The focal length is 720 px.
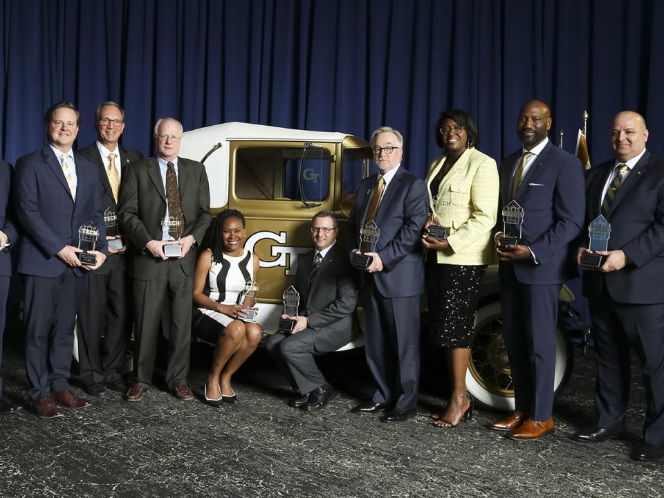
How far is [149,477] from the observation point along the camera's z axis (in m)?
3.49

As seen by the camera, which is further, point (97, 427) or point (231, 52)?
point (231, 52)

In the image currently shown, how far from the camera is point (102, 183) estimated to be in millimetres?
4756

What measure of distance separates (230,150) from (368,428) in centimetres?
215

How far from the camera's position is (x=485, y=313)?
4843 millimetres

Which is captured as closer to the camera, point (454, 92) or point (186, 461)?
point (186, 461)

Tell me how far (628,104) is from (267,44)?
374cm

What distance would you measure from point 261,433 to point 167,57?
520cm

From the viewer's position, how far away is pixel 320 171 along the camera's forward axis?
199 inches

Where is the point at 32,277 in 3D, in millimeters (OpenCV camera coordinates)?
(-1792, 172, 4229)

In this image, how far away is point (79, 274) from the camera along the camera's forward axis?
4465mm

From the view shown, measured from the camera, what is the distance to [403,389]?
4.52 m

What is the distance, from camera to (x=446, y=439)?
166 inches

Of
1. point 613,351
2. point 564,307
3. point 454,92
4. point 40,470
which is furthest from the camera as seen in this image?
point 454,92

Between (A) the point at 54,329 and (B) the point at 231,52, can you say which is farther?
(B) the point at 231,52

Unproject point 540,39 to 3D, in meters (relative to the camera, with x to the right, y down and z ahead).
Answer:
(2.08, -2.10, 7.29)

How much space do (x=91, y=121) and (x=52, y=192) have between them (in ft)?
13.6

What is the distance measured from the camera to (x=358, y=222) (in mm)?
4602

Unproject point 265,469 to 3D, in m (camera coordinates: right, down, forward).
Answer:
(-0.34, 1.13, 3.66)

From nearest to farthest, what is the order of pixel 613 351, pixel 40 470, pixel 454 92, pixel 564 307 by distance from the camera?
pixel 40 470
pixel 613 351
pixel 564 307
pixel 454 92

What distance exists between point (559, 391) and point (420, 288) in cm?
122

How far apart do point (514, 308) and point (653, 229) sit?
0.87 metres

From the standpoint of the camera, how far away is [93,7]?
8.17 meters
